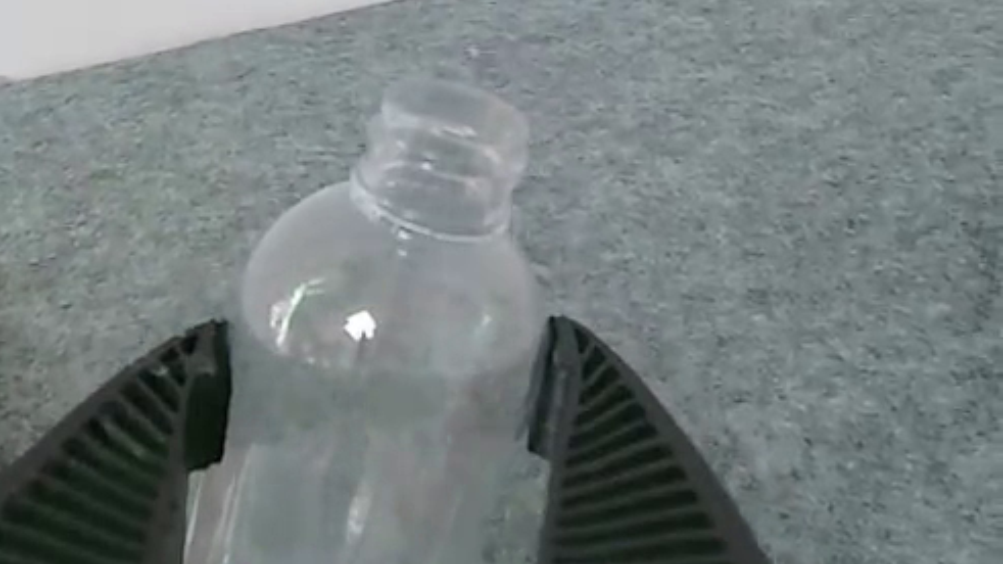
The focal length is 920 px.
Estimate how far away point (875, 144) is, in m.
0.383
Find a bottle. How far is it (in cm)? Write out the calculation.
Pixel: (387, 332)
Endpoints: (234, 346), (523, 411)
Size in pixels = √((523 − 234)² + (411 − 346)²) = 296 px
True size ≈ 4.1 cm
Depth = focal length × true size / size in pixels = 920 × 4.1 / 296 = 12.7 cm
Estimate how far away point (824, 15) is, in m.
0.462
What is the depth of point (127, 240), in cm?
36.8
